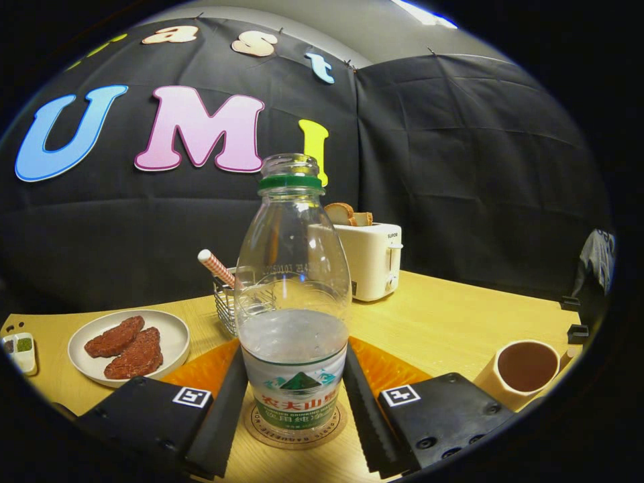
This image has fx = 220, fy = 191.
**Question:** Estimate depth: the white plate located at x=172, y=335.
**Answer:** 0.232 m

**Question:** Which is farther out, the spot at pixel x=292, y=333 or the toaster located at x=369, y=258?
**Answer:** the toaster located at x=369, y=258

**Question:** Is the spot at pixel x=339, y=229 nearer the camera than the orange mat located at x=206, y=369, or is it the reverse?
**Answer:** the orange mat located at x=206, y=369

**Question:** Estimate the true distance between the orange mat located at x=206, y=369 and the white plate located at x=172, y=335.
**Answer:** 0.225 m

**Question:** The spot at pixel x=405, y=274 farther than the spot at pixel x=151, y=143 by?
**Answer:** 0.326 m

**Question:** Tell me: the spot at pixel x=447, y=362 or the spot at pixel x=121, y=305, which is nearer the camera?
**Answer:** the spot at pixel x=447, y=362

